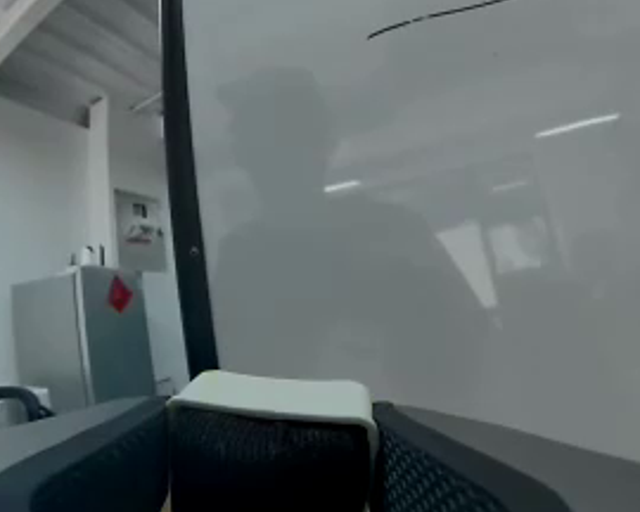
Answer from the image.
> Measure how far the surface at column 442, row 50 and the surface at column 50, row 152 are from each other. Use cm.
315.7 centimetres
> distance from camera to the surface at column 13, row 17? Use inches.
56.1 inches
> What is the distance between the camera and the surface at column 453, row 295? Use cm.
18.4 centimetres
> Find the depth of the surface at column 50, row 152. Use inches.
91.7 inches
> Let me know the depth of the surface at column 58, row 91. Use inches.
94.4 inches
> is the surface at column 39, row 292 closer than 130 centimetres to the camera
No
